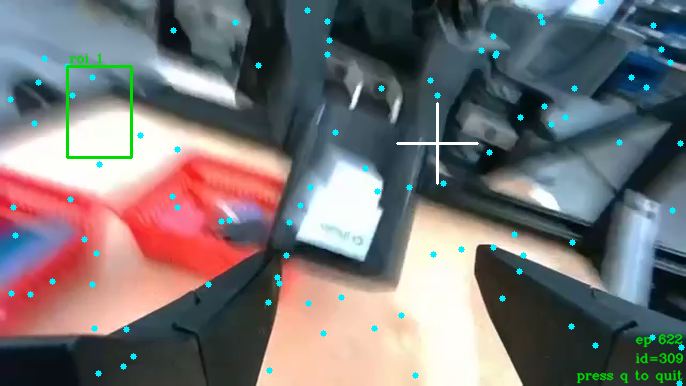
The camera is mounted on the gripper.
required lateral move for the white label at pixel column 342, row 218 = Left
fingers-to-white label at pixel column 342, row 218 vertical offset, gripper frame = 14 mm up
